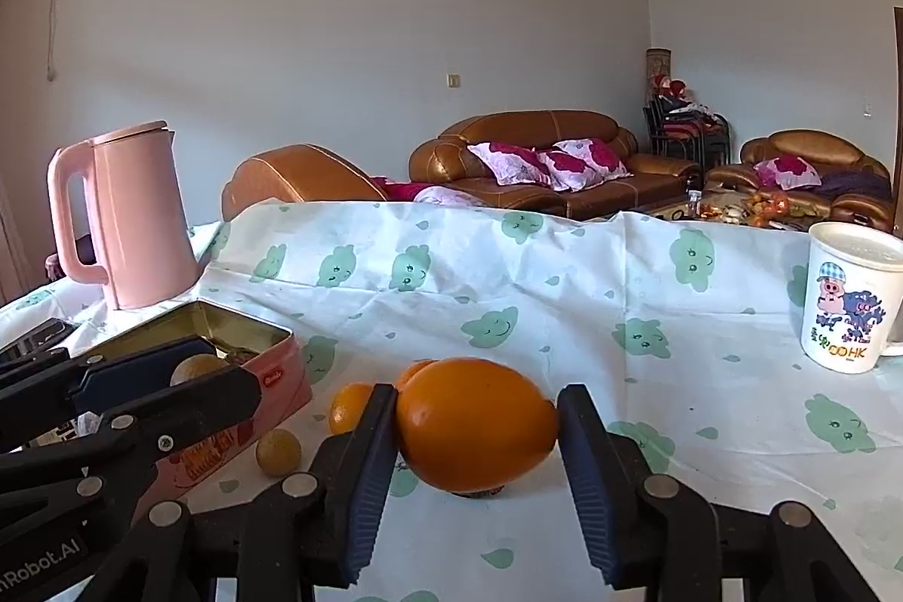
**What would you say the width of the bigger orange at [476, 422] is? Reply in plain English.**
The real-world width of the bigger orange at [476, 422] is close to 38 millimeters.

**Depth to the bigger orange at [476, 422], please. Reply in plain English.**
From the lens, the bigger orange at [476, 422] is about 100 millimeters away.

